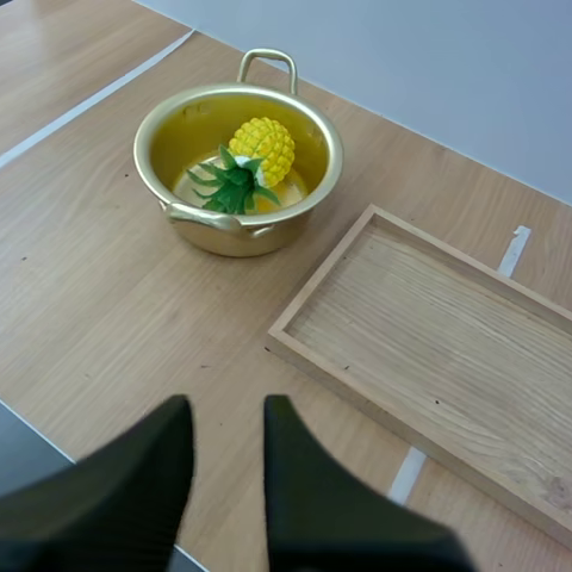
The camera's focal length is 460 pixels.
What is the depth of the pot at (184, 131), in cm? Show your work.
True size ≈ 16.0 cm
Edges: (197, 87), (291, 240)
Size in the image = √((291 - 197)² + (240 - 87)²) = 180 px
Depth = focal length × true size / size in the image = 460 × 16.0 / 180 = 40.9 cm
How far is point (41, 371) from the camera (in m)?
0.33
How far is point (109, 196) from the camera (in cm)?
42.4
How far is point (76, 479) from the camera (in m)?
0.07
